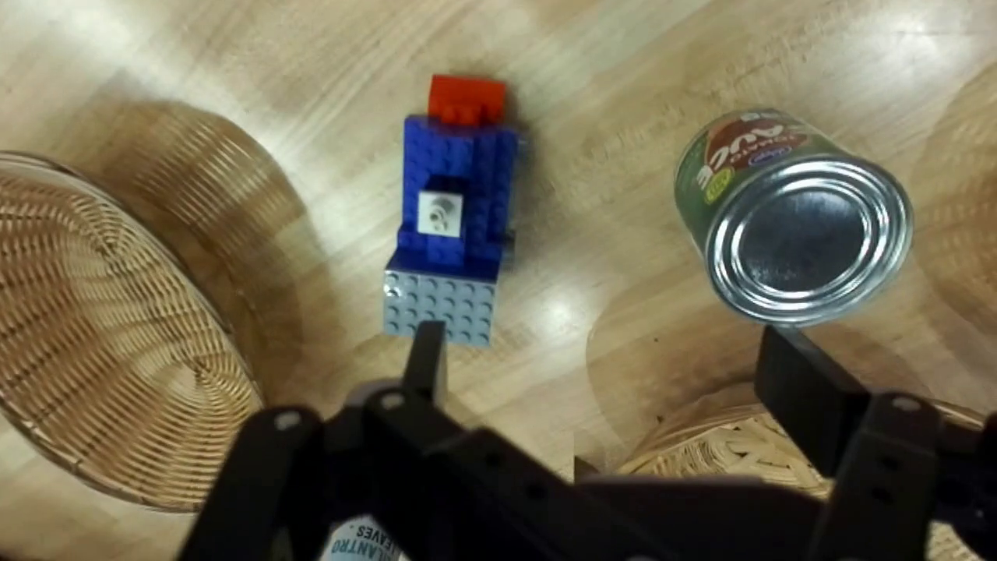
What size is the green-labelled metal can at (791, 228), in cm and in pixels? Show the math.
Actual span ≈ 9.2 cm
Opposite edges: (679, 162), (884, 283)
Apparent span = √((884 − 679)² + (283 − 162)²) = 238 px
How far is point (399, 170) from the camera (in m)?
0.281
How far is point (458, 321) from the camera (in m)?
0.245
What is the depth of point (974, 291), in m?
0.281
